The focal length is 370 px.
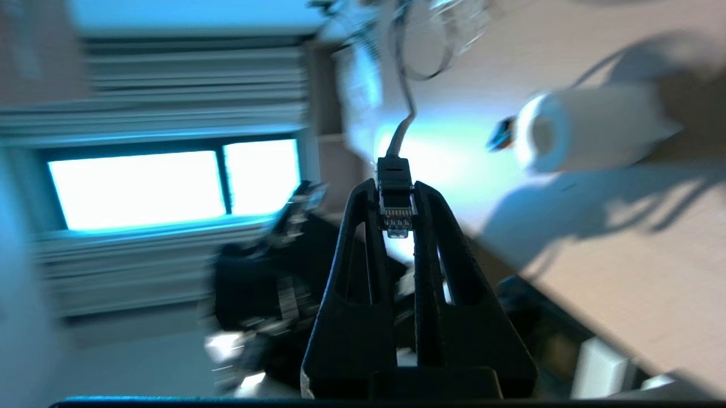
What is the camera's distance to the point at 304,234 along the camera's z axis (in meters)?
0.282

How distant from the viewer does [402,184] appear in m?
0.125

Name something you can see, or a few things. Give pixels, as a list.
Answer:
- ethernet cable (395,183)
